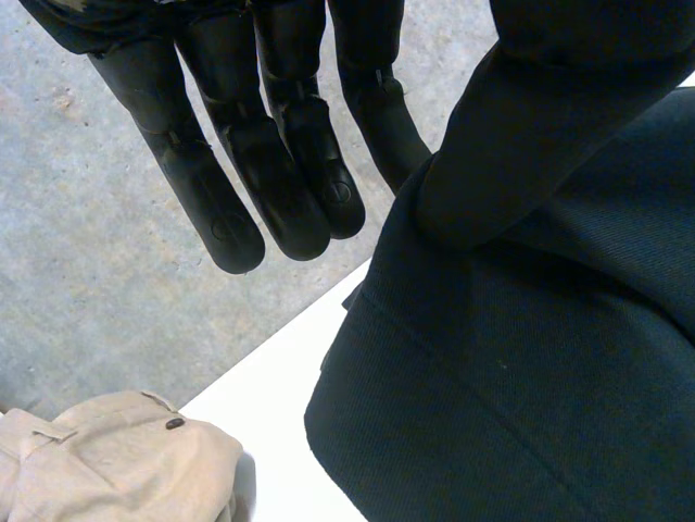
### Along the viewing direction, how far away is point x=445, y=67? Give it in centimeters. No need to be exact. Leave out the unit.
65

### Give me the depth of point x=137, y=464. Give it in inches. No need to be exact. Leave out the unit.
13

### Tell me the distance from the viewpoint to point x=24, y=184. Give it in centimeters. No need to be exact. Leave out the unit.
53

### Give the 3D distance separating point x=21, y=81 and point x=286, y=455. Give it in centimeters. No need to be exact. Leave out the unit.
54

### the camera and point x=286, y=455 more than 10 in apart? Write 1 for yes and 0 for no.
1

